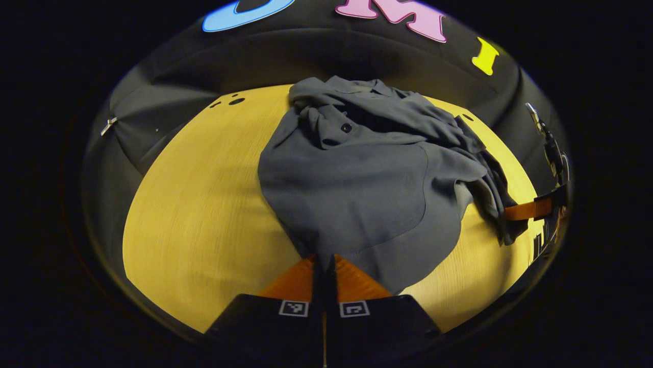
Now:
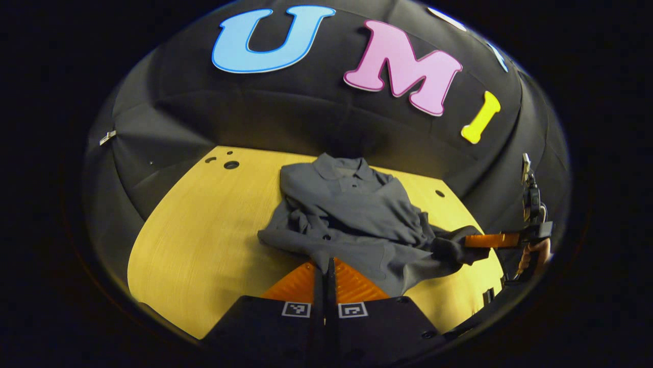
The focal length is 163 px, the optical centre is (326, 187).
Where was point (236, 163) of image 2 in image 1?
[242, 100]
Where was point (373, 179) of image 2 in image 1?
[393, 94]
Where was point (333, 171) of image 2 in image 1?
[348, 87]
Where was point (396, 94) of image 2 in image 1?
[392, 21]
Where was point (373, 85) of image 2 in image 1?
[367, 14]
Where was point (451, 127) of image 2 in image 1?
[461, 55]
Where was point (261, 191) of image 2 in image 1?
[269, 112]
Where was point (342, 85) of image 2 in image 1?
[336, 15]
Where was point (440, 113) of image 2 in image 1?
[444, 41]
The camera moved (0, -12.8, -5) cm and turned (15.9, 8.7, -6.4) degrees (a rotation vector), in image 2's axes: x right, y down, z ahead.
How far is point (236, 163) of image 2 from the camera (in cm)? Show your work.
In image 1: (242, 100)
Lens distortion: too large to triangulate
Depth by eye ~ 47.0 cm
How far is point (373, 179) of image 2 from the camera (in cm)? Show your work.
In image 1: (393, 94)
Lens distortion: too large to triangulate
Depth by eye ~ 53.5 cm
